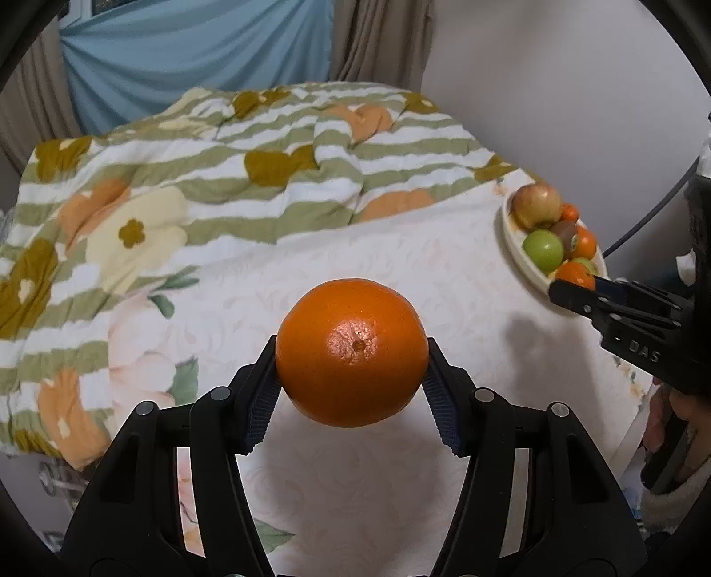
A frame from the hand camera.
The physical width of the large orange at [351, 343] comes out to 5.3 cm.
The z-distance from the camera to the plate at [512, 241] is 27.8 cm.
